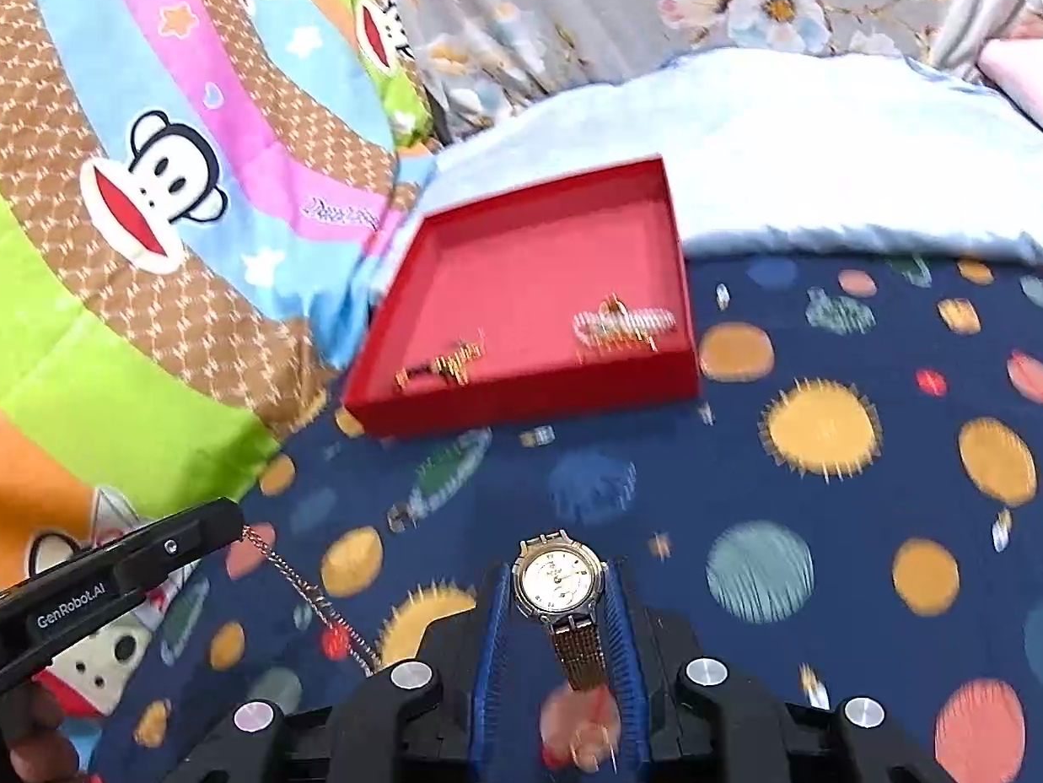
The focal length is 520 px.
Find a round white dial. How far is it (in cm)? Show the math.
Location: (556, 581)
Edge pixels: (534, 605), (581, 558)
Apparent span = √((581 - 534)² + (605 - 558)²) = 66 px
Real span ≈ 1.6 cm
Distance = focal length · real span / apparent span = 520 · 1.6 / 66 = 12.6 cm
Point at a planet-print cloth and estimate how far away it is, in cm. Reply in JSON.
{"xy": [908, 498], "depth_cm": 21.7}
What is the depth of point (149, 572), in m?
0.126
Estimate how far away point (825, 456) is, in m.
0.251
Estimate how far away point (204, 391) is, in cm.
40.6
